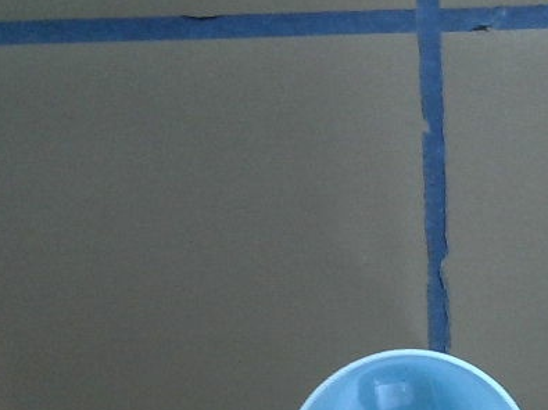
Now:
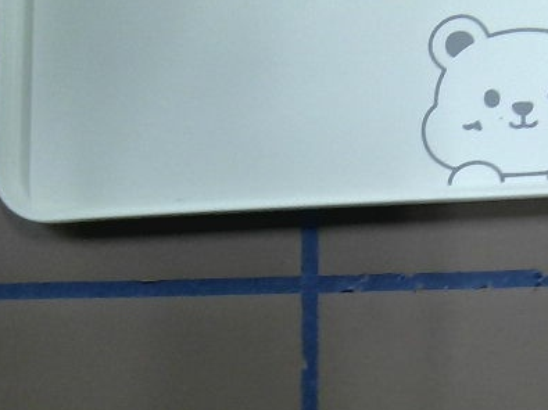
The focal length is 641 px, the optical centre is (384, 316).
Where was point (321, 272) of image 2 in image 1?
[443, 3]
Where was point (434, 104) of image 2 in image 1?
out of view
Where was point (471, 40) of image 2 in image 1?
out of view
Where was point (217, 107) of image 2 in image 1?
out of view
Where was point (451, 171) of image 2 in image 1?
out of view
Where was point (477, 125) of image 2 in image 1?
out of view
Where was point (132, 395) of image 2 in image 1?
[192, 173]
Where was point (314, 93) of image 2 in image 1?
out of view
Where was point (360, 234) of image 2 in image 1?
out of view
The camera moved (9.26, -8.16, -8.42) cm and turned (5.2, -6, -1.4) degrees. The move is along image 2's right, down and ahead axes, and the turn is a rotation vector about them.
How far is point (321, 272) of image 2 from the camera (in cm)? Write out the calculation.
In image 1: (443, 3)
Lens distortion: small
Corrected for the turn = (443, 3) rotated by (-5.2, 6, 1.4) degrees = (515, 70)
Parallax in y = 70 - 272 = -202 px
Pixels from centre = 70 - 316 = -246 px
Depth = (focal length × move down - pixels from centre × move ahead) / parallax = (641 × (-8.16) - (-246) × (-8.42)) / (-202) = (-5230.56 - 2071.32) / (-202) = -7301.88 / (-202) = 36.1 cm
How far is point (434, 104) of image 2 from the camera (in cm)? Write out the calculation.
In image 1: out of view, so can't triangulate
Depth by eye ≈ 36.4 cm
